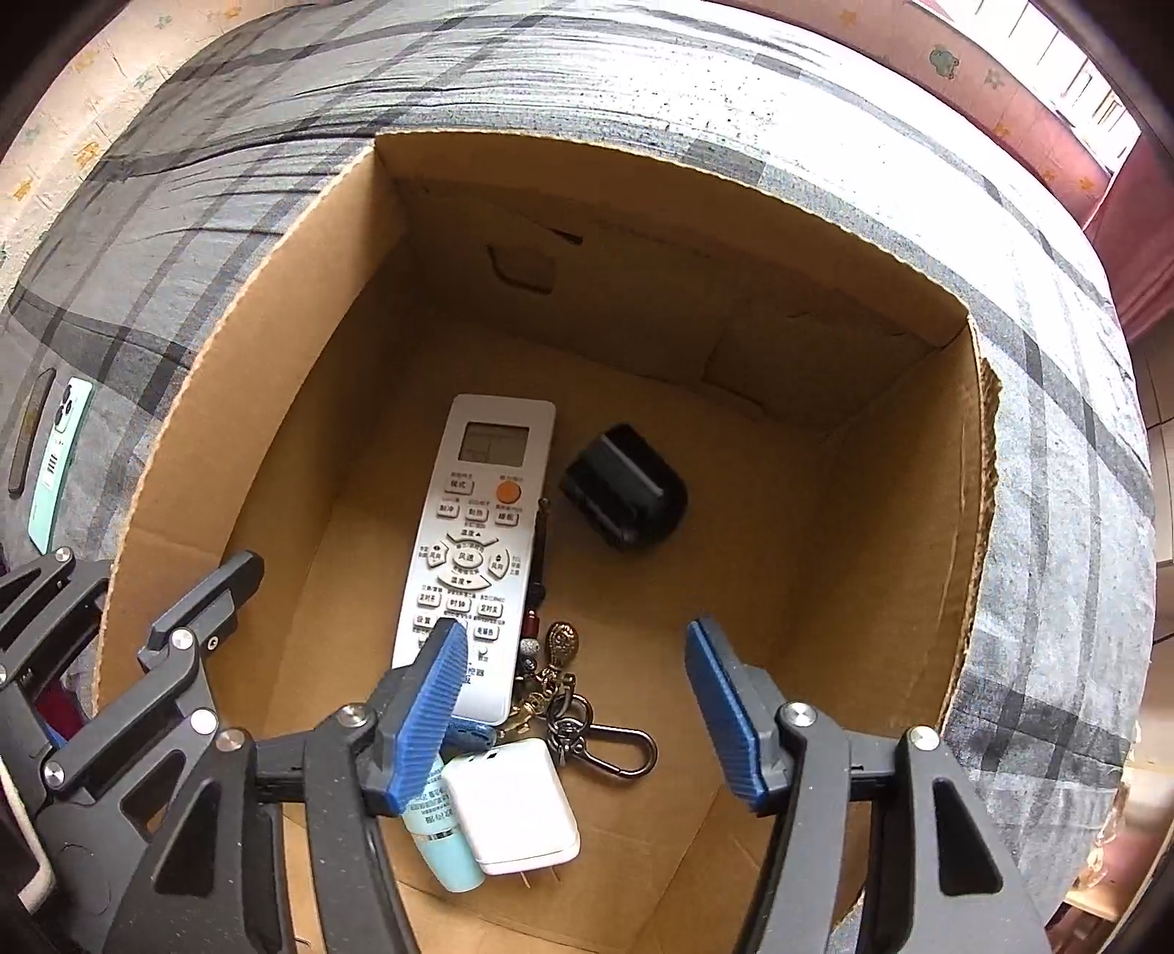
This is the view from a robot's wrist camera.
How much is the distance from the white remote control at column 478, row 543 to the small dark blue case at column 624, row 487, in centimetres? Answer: 5.9
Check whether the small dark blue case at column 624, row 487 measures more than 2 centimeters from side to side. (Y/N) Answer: Y
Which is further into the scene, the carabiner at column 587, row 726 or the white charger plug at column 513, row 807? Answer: carabiner
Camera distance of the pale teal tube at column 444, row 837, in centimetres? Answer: 13.6
